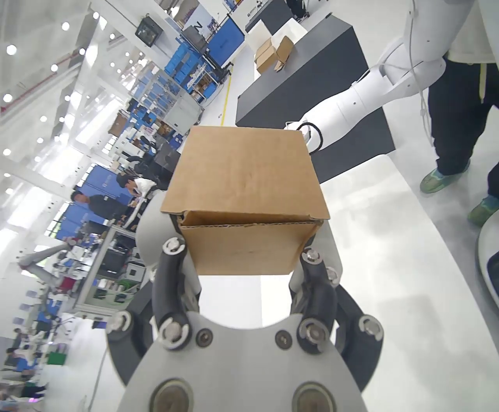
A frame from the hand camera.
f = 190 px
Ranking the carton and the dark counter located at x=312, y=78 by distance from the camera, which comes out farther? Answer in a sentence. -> Out of the carton and the dark counter, the one further from the camera is the dark counter.
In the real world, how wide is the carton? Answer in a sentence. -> The real-world width of the carton is close to 3.3 in.
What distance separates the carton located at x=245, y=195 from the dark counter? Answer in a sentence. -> The carton and the dark counter sit about 44.0 in from each other.
